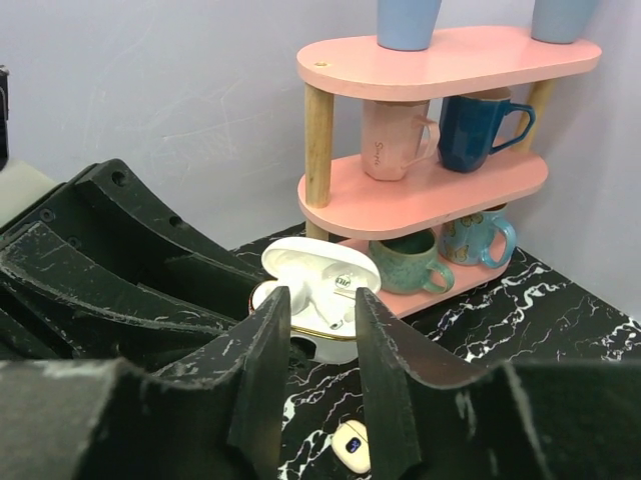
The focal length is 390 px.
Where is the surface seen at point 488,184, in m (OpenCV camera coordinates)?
(0.227, -0.083, 0.541)

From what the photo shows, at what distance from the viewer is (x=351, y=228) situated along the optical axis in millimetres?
457

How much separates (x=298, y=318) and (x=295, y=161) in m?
0.608

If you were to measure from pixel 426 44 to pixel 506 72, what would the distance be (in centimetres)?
9.9

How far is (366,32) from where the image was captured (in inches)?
26.53

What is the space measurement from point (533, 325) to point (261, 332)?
613mm

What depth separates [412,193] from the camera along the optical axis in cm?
51.7

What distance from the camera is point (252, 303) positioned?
6.64 inches

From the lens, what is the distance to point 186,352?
0.166m

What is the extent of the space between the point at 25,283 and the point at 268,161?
593 mm

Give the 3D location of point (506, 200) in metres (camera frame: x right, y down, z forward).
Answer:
(0.247, -0.060, 0.531)

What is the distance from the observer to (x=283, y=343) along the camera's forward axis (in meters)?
0.138

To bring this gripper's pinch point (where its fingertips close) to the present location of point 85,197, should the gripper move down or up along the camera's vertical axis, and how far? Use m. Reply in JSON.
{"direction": "up", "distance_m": 0.040}

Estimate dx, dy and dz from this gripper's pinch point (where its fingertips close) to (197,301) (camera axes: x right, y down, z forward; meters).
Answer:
(-0.063, 0.010, 0.051)

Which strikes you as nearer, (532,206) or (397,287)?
(397,287)

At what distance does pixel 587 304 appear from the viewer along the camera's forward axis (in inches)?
25.01

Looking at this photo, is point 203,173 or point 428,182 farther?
point 203,173

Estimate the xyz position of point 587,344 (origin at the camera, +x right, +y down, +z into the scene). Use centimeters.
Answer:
(39.0, 14.9, 57.5)

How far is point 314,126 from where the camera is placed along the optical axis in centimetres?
41.5

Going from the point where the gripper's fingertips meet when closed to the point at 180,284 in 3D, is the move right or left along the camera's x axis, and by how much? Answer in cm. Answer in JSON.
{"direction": "left", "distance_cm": 7.0}

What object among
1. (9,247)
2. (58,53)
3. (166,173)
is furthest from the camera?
(166,173)

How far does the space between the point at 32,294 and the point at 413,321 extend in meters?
0.529

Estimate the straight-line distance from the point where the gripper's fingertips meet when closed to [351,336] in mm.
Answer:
26

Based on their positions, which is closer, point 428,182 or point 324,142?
point 324,142

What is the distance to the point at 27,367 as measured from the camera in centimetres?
3.4

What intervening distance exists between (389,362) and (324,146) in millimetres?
376

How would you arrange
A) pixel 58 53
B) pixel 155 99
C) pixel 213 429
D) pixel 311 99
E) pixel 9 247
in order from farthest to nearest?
pixel 155 99 → pixel 58 53 → pixel 311 99 → pixel 9 247 → pixel 213 429
